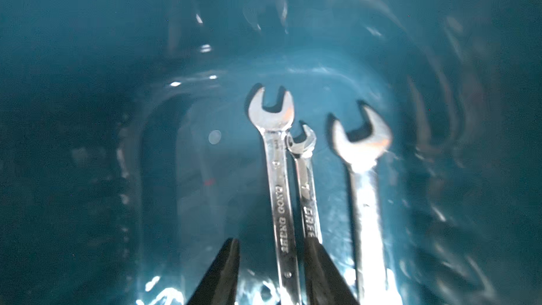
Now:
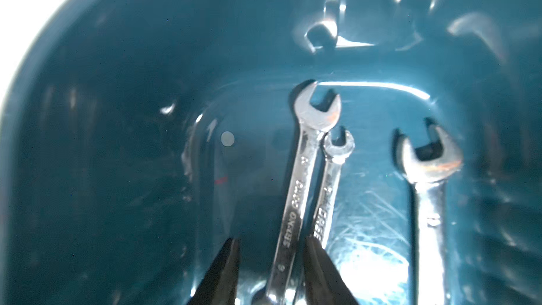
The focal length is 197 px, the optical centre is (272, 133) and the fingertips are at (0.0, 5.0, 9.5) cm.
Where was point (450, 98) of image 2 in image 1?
[377, 78]
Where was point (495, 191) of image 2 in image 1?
[423, 167]
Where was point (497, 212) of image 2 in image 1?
[427, 187]
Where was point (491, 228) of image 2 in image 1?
[423, 204]
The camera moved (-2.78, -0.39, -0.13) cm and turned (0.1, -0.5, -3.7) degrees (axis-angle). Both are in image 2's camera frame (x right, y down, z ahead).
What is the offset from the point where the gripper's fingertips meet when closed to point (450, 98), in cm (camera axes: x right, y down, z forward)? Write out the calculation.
In image 1: (377, 78)
Lens distortion: small
With the camera's turn undone = (377, 78) rotated by (-0.1, 0.5, 3.7) degrees = (383, 85)
Disparity in x = 383 - 450 = -67 px
Pixels from centre = 383 - 272 = 111 px
Depth = (focal length · move right - pixels from centre · move ahead) / disparity = (197 · (-2.78) - 111 · (-0.13)) / (-67) = (-547.66 - (-14.43)) / (-67) = -533.23 / (-67) = 8.0 cm
Right of the camera = (x - centre x) · depth / focal length = (450 - 272) · 8.0 / 197 = 7.2 cm
Down from the camera = (y - centre y) · depth / focal length = (98 - 133) · 8.0 / 197 = -1.4 cm
Offset = (right, down, depth) - fingertips = (7.2, -1.4, 8.0) - (0.0, 5.0, 9.5) = (7.2, -6.4, -1.5) cm
Is that point where the fingertips would close? no
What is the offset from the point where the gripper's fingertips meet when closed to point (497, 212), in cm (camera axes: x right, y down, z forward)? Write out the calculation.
In image 1: (427, 187)
Lens distortion: small
With the camera's turn undone = (427, 187) rotated by (-0.1, 0.5, 3.7) degrees = (426, 198)
Disparity in x = 426 - 497 = -71 px
Pixels from centre = 426 - 272 = 154 px
Depth = (focal length · move right - pixels from centre · move ahead) / disparity = (197 · (-2.78) - 154 · (-0.13)) / (-71) = (-547.66 - (-20.02)) / (-71) = -527.64 / (-71) = 7.4 cm
Right of the camera ≈ 8.5 cm
Down from the camera ≈ 2.8 cm
Offset = (right, down, depth) - fingertips = (8.5, 2.8, 7.4) - (0.0, 5.0, 9.5) = (8.5, -2.2, -2.1) cm
Is that point where the fingertips would close? no
